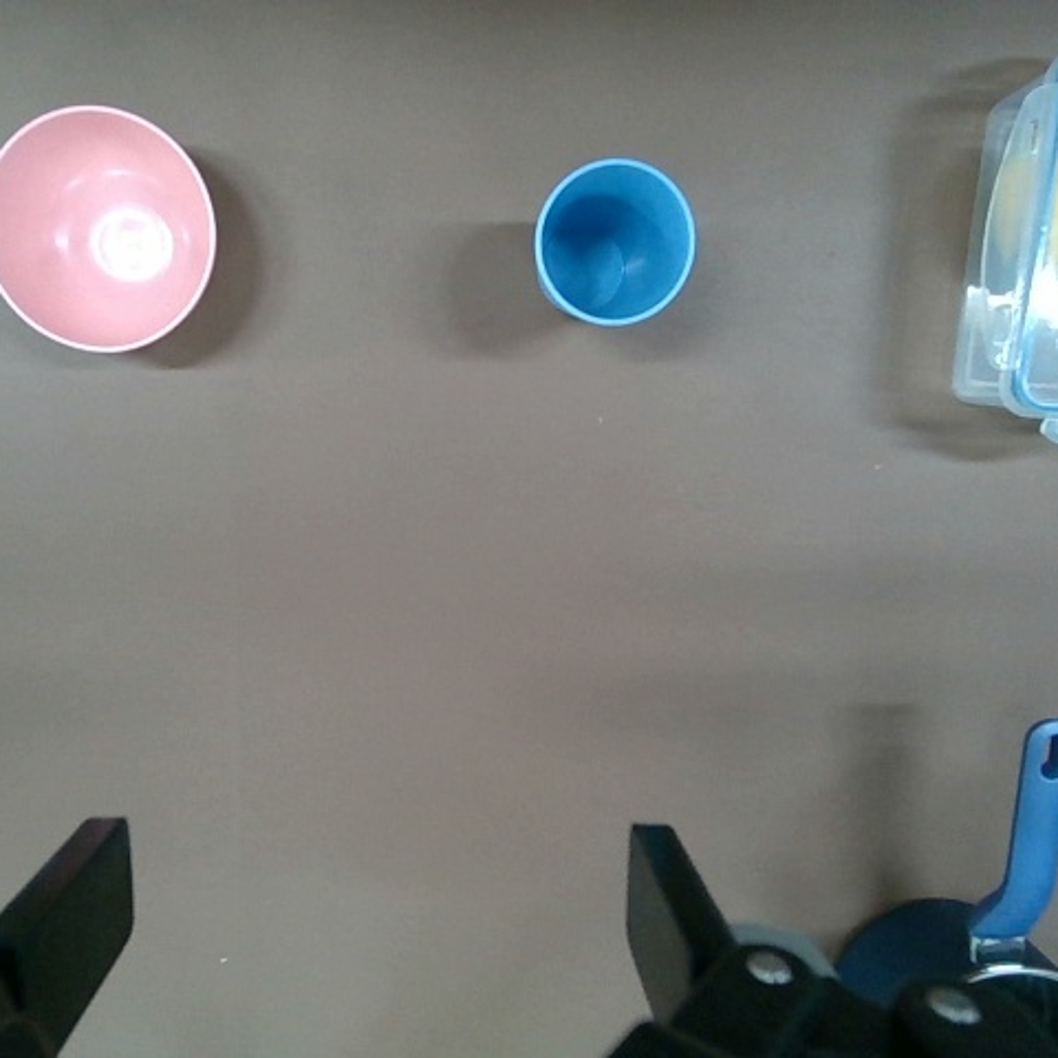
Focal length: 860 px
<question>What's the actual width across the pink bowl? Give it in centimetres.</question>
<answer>13.4</answer>
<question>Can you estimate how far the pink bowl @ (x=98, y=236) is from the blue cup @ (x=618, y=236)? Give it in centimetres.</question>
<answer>32.0</answer>
